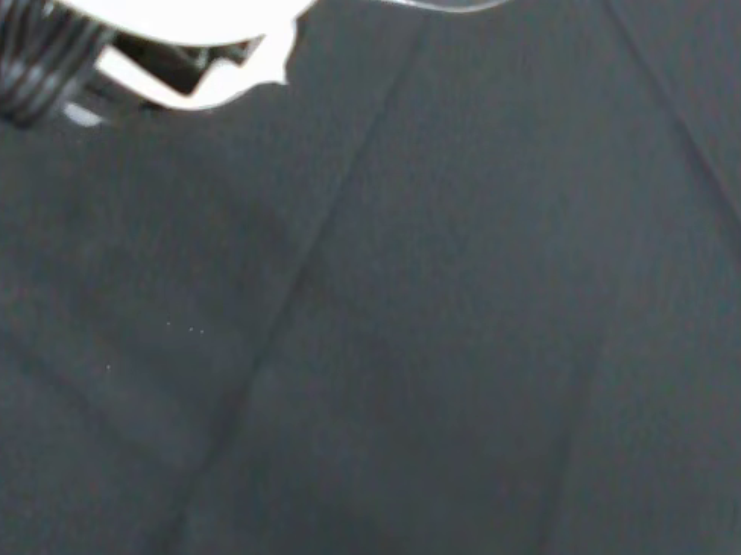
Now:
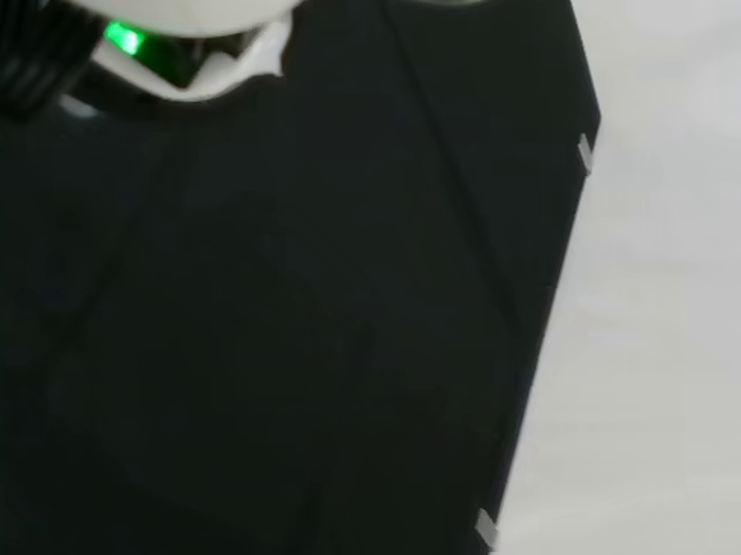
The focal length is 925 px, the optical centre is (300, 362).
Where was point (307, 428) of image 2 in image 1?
[536, 442]
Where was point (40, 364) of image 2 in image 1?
[239, 381]
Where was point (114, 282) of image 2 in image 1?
[311, 293]
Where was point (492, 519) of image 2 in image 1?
out of view
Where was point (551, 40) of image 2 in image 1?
out of view
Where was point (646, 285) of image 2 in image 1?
out of view
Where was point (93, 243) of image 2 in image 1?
[286, 253]
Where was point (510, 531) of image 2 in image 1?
out of view
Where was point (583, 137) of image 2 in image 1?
out of view
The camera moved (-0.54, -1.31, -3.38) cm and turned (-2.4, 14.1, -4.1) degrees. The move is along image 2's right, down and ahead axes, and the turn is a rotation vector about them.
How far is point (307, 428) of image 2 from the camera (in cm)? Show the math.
Match in image 1: (536, 442)
Lens distortion: small
Corrected for the turn = (536, 442) rotated by (2.4, -14.1, 4.1) degrees = (299, 409)
Disparity in y = 409 - 428 = -19 px
Pixels from centre = 409 - 362 = 47 px
Depth = (focal length * move down - pixels from centre * move ahead) / disparity = (925 * (-1.31) - 47 * (-3.38)) / (-19) = (-1211.75 - (-158.86)) / (-19) = -1052.89 / (-19) = 55.4 cm
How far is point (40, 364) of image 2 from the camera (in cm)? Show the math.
Match in image 1: (239, 381)
Lens distortion: small
Corrected for the turn = (239, 381) rotated by (2.4, -14.1, 4.1) degrees = (2, 329)
Disparity in x = 2 - 40 = -38 px
Pixels from centre = 2 - 300 = -298 px
Depth = (focal length * move right - pixels from centre * move ahead) / disparity = (925 * (-0.54) - (-298) * (-3.38)) / (-38) = (-499.5 - 1007.24) / (-38) = -1506.74 / (-38) = 39.7 cm
